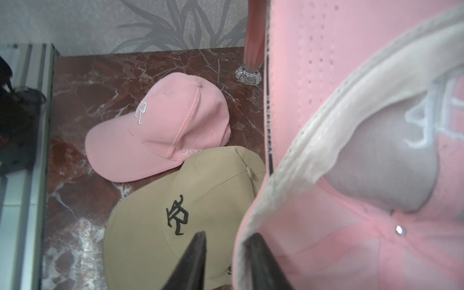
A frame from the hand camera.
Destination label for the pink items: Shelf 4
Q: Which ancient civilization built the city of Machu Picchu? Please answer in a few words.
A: The Inca civilization
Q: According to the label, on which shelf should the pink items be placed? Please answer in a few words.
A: Shelf 4
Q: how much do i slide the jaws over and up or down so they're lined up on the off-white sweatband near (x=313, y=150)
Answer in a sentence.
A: 1.6 in to the right and 2.1 in up should do it.
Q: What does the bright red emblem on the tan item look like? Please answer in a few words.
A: The emblem is black, not red.
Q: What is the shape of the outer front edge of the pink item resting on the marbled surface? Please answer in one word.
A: Curved
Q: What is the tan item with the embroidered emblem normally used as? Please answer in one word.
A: Headwear
